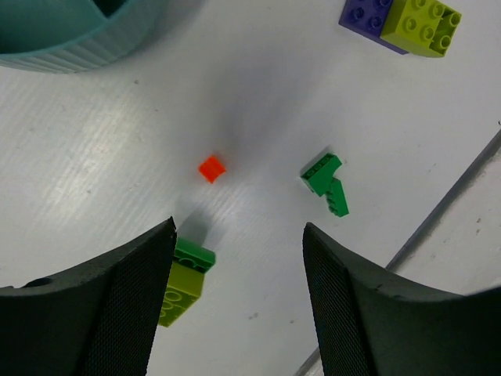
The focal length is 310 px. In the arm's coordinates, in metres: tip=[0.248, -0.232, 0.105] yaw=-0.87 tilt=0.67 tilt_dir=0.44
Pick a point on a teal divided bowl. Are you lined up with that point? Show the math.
Teal divided bowl: pixel (48, 35)
Where the gripper would land, going straight down: (217, 181)
Offset right in the picture ≈ -0.102 m
Offset up in the picture ≈ 0.098 m
Picture right, in the arm's axes = (cos(yaw), sin(yaw)) = (cos(-0.87), sin(-0.87)) = (0.645, -0.764)
Picture up, in the arm's axes = (-sin(yaw), cos(yaw)) = (0.764, 0.645)
Move = offset right × picture right + offset up × picture up = -0.102 × (0.645, -0.764) + 0.098 × (0.764, 0.645) = (0.009, 0.141) m
New position = tip + move = (0.248, -0.232) + (0.009, 0.141) = (0.257, -0.091) m
Length of the move = √(0.009² + 0.141²) = 0.141 m
Lined up (within 0.02 m)? 0.141 ≥ 0.02, so no
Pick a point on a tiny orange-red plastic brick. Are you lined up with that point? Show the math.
Tiny orange-red plastic brick: pixel (211, 168)
Where the gripper would land, going straight down: (217, 181)
Offset right in the picture ≈ -0.005 m
Offset up in the picture ≈ 0.012 m
Picture right, in the arm's axes = (cos(yaw), sin(yaw)) = (cos(-0.87), sin(-0.87)) = (0.645, -0.764)
Picture up, in the arm's axes = (-sin(yaw), cos(yaw)) = (0.764, 0.645)
Move = offset right × picture right + offset up × picture up = -0.005 × (0.645, -0.764) + 0.012 × (0.764, 0.645) = (0.006, 0.012) m
New position = tip + move = (0.248, -0.232) + (0.006, 0.012) = (0.254, -0.220) m
Length of the move = √(0.006² + 0.012²) = 0.013 m
Lined up (within 0.02 m)? 0.013 < 0.02, so yes
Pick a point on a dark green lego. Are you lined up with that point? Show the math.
Dark green lego: pixel (317, 178)
Where the gripper would land, going straight down: (217, 181)
Offset right in the picture ≈ 0.080 m
Offset up in the picture ≈ 0.003 m
Picture right, in the arm's axes = (cos(yaw), sin(yaw)) = (cos(-0.87), sin(-0.87)) = (0.645, -0.764)
Picture up, in the arm's axes = (-sin(yaw), cos(yaw)) = (0.764, 0.645)
Move = offset right × picture right + offset up × picture up = 0.080 × (0.645, -0.764) + 0.003 × (0.764, 0.645) = (0.054, -0.059) m
New position = tip + move = (0.248, -0.232) + (0.054, -0.059) = (0.302, -0.291) m
Length of the move = √(0.054² + (-0.059)²) = 0.080 m
Lined up (within 0.02 m)? 0.080 ≥ 0.02, so no
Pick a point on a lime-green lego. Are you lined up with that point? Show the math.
Lime-green lego: pixel (419, 27)
Where the gripper would land, going straight down: (217, 181)
Offset right in the picture ≈ 0.146 m
Offset up in the picture ≈ 0.117 m
Picture right, in the arm's axes = (cos(yaw), sin(yaw)) = (cos(-0.87), sin(-0.87)) = (0.645, -0.764)
Picture up, in the arm's axes = (-sin(yaw), cos(yaw)) = (0.764, 0.645)
Move = offset right × picture right + offset up × picture up = 0.146 × (0.645, -0.764) + 0.117 × (0.764, 0.645) = (0.184, -0.036) m
New position = tip + move = (0.248, -0.232) + (0.184, -0.036) = (0.432, -0.268) m
Length of the move = √(0.184² + (-0.036)²) = 0.187 m
Lined up (within 0.02 m)? 0.187 ≥ 0.02, so no
